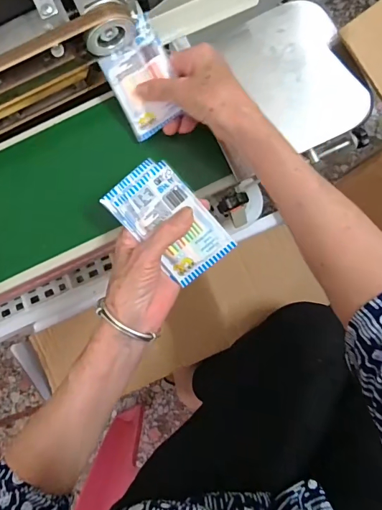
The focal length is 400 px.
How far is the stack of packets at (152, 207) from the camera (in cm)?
36.8
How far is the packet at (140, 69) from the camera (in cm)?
40.0
